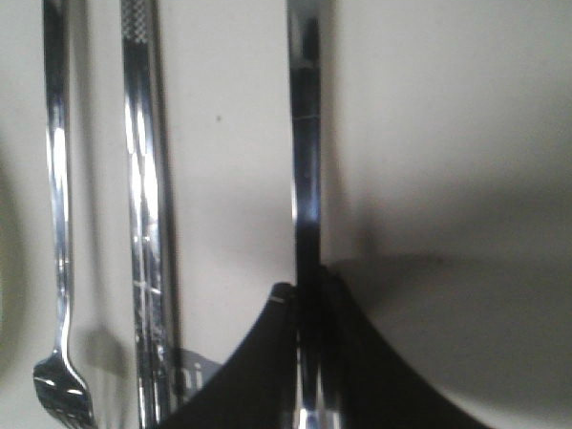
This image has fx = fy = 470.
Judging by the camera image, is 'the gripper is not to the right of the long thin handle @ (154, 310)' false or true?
false
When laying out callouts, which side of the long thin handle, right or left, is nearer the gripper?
right
